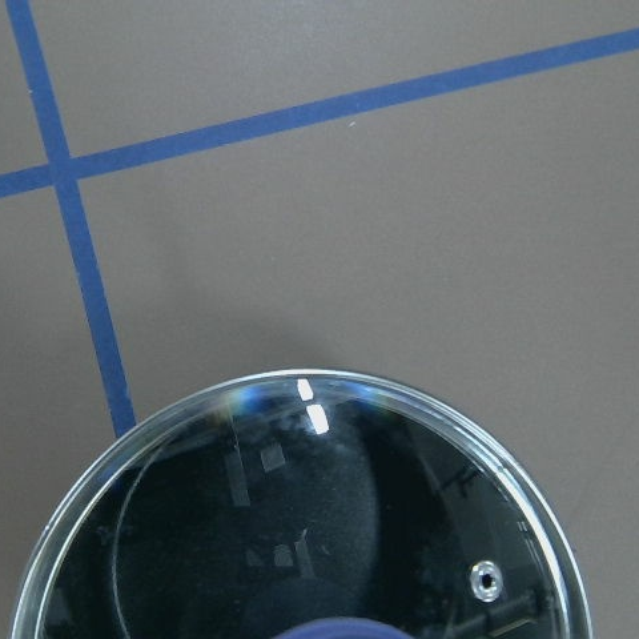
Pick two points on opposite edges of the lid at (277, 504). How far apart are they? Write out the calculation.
Actual span ≈ 16.8 cm
Endpoints: (61, 504), (545, 504)
Apparent span = 545 - 61 = 484 px
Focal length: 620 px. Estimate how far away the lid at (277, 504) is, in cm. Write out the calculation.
Depth = focal length · actual span / apparent span = 620 · 16.8 / 484 = 21.5 cm
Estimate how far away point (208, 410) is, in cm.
22.5
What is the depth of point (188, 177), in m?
0.278
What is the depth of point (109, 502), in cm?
22.4
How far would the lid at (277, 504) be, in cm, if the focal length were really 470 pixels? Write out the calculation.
Depth = focal length · actual span / apparent span = 470 · 16.8 / 484 = 16.3 cm
